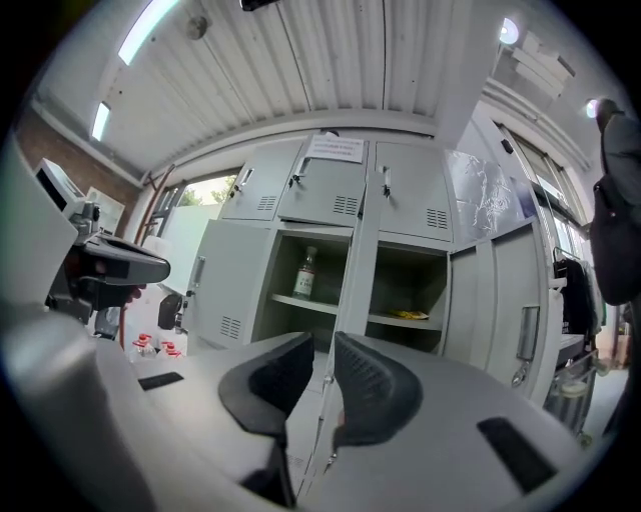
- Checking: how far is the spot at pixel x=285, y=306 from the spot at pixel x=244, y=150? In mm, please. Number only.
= 2013
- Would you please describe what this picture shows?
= A wide-angle view shows a gripper's dark fingertips in front of grey metal lockers, some of them open with items on their shelves, in a room with a white ridged ceiling and a person at the right edge.
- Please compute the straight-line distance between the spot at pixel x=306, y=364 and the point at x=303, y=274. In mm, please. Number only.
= 456
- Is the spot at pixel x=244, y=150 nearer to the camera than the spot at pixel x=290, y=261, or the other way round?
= spot at pixel x=290, y=261
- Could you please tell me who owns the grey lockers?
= I'm sorry, but I can't tell from the photo who owns the lockers.
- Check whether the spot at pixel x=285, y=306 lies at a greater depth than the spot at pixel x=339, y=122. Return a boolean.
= false
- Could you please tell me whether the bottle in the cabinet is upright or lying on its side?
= The bottle is standing upright.
